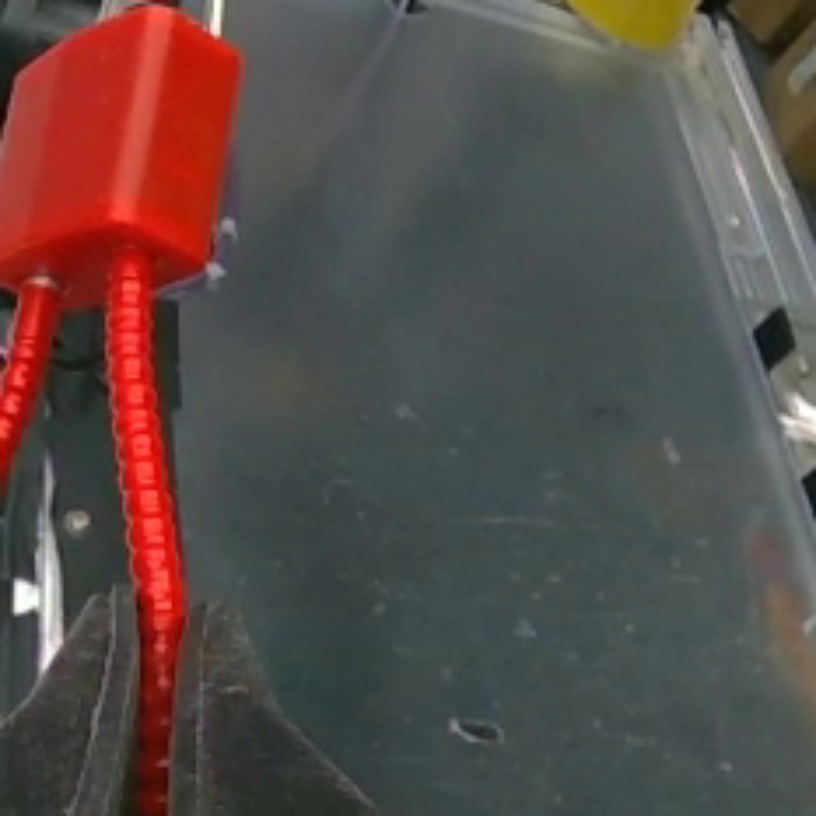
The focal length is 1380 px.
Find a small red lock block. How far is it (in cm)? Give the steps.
Position in the image: (120, 117)
Endpoints: (82, 306), (147, 5)
Size in the image = sqrt((147 - 82)**2 + (306 - 5)**2) = 308 px
Actual size ~ 3.8 cm
Depth = focal length * actual size / size in the image = 1380 * 3.8 / 308 = 17.0 cm
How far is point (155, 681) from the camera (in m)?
0.12
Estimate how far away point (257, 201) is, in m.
0.74
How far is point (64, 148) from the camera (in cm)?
16.8
